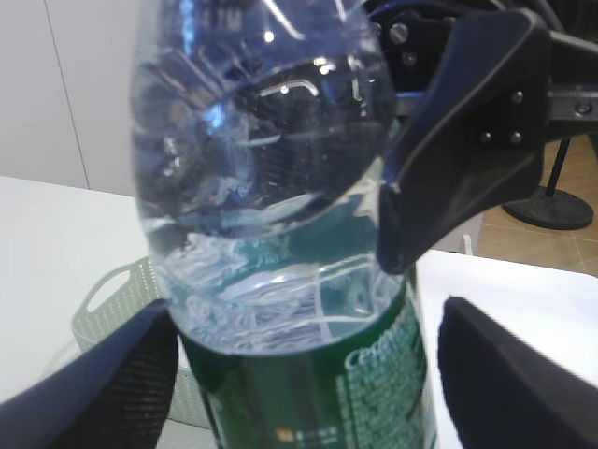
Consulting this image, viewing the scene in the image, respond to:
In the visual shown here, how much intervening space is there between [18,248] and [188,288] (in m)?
0.771

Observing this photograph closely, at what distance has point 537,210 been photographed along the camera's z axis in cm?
224.6

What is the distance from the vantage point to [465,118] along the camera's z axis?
3.61 inches

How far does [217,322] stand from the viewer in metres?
0.090

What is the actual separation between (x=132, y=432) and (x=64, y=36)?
1.290 metres

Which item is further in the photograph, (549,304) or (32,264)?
(32,264)

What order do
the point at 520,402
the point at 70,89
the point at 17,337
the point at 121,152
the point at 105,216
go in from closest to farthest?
the point at 520,402 → the point at 17,337 → the point at 105,216 → the point at 70,89 → the point at 121,152

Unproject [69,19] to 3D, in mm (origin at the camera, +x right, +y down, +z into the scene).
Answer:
(-576, -475, 1159)

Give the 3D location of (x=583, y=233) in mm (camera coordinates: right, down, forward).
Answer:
(1303, 111, 2134)

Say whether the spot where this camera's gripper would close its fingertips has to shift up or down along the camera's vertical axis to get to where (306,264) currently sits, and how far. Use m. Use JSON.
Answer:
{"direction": "up", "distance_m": 0.021}

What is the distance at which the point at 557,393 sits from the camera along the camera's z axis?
7.6cm

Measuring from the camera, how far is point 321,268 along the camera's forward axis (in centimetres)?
8.6

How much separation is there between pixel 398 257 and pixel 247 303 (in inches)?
1.22

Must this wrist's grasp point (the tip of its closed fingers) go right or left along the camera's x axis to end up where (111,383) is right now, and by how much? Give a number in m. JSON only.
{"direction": "left", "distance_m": 0.036}

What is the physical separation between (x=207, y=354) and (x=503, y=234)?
2.249 m

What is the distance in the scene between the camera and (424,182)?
3.57 inches

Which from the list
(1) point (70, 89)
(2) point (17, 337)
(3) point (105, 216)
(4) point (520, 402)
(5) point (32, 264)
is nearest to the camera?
(4) point (520, 402)

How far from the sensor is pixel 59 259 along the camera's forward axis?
27.75 inches

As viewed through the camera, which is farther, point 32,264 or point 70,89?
point 70,89

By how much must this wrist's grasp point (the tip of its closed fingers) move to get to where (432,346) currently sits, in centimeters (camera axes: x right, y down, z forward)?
(15.1, 12.8, 41.7)

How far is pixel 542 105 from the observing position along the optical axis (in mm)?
94

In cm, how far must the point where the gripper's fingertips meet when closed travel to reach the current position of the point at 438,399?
41.2

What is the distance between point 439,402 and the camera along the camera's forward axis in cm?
47.0

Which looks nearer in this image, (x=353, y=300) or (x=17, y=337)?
(x=353, y=300)

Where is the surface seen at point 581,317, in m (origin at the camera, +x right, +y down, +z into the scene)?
(0.350, 0.135, 0.577)

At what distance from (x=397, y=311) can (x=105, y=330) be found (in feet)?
1.539
